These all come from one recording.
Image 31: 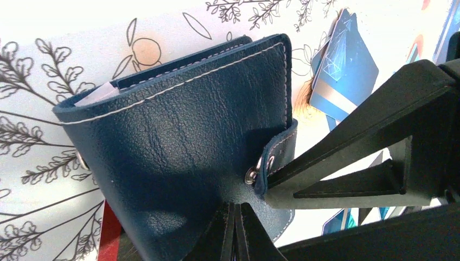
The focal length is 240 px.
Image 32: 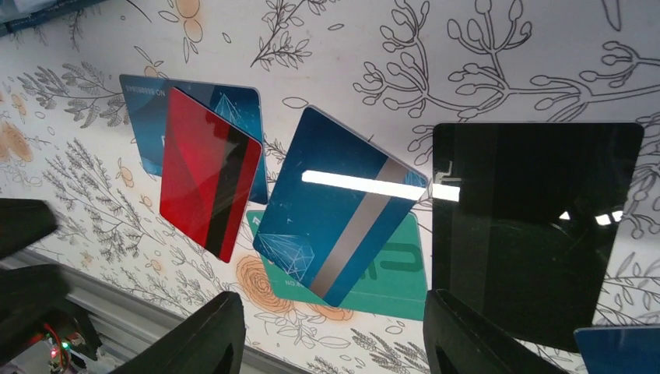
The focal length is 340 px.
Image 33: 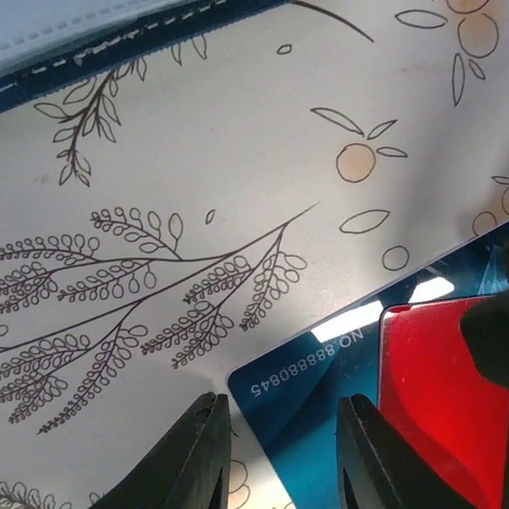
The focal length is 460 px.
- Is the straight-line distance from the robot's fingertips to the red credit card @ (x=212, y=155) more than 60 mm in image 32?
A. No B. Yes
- B
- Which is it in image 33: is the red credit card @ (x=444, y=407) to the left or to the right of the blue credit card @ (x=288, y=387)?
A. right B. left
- A
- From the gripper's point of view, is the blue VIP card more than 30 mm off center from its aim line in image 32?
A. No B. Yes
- A
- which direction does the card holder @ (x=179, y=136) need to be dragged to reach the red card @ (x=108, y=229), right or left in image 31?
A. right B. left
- B
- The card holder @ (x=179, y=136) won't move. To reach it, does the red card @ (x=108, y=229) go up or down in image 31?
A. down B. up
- B
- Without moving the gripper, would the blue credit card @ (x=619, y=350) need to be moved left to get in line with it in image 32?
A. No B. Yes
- B
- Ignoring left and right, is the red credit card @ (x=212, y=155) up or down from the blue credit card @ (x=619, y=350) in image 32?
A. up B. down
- A
